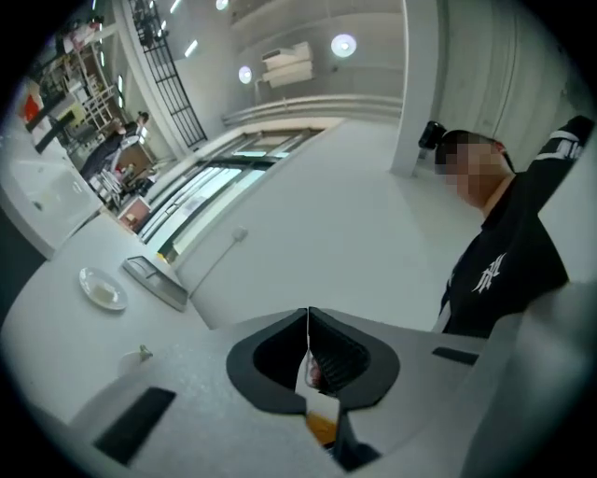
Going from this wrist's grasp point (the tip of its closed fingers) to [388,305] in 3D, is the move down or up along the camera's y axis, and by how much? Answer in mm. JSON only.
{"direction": "down", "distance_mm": 241}

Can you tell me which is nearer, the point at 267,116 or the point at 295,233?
the point at 295,233

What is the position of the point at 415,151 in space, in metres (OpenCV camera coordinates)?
(0.940, -0.730, 0.873)

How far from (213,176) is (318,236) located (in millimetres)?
2659

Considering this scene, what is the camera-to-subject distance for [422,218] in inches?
30.17

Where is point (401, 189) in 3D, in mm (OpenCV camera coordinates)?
(790, -402, 957)

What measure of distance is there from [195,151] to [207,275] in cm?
407.7

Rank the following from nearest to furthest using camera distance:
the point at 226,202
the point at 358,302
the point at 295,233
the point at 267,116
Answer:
the point at 358,302, the point at 295,233, the point at 226,202, the point at 267,116

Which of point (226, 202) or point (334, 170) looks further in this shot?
point (226, 202)

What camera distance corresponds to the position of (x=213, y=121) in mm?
3283

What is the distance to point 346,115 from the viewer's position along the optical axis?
93.04 inches

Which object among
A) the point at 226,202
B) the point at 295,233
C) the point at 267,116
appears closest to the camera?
the point at 295,233

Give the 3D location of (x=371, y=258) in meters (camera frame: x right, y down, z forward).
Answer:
(0.363, 0.098, 0.692)

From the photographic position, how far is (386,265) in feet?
2.134

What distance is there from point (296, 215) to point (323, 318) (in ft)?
2.980

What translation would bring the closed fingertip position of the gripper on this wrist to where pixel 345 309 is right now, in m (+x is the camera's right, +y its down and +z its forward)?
(0.183, 0.257, 0.463)

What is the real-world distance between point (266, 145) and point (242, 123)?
2034 mm

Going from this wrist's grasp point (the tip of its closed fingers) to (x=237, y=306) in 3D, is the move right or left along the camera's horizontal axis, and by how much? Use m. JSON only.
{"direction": "left", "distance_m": 0.345}

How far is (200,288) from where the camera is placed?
0.742m

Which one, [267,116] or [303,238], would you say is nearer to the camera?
[303,238]

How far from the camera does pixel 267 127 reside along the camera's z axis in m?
3.238

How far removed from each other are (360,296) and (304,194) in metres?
0.815

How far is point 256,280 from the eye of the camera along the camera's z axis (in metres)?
0.737

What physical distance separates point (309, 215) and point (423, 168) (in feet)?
4.348

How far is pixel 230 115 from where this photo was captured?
332.5 centimetres

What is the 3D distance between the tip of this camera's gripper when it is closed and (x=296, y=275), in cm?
62.5

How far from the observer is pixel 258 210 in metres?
1.052
